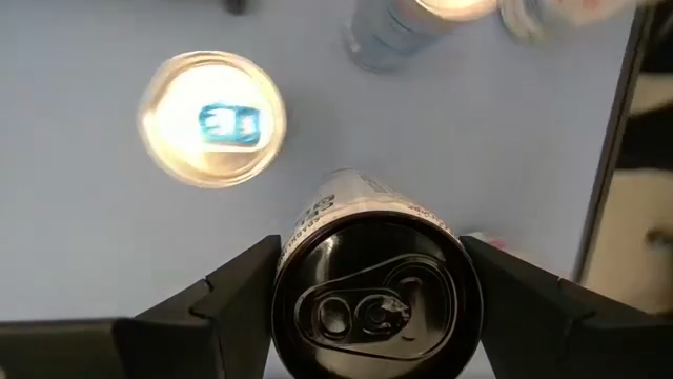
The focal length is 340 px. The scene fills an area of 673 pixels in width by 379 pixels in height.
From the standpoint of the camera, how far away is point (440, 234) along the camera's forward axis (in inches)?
3.36

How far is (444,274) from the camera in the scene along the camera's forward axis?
3.37 inches

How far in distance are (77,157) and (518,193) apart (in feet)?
1.153

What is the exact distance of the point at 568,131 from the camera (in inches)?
11.83

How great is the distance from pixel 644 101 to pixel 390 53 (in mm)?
262

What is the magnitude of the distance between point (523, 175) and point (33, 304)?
0.402 meters

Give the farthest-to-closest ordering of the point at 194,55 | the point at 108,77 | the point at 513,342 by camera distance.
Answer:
the point at 108,77
the point at 194,55
the point at 513,342

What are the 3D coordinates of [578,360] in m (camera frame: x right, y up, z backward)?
(0.041, -0.029, -0.058)

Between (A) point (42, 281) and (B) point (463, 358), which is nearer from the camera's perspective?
(B) point (463, 358)

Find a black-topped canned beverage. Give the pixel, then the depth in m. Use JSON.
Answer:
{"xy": [374, 305], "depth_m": 0.085}

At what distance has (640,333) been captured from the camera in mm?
48

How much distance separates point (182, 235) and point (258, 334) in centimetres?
20.4

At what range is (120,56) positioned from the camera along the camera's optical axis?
9.10 inches

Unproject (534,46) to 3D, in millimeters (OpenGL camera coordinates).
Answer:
(163, 122, -282)

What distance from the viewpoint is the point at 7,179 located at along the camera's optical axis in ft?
0.756

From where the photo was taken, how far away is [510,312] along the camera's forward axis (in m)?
0.077

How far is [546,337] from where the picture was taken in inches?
2.60

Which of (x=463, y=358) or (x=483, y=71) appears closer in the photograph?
(x=463, y=358)
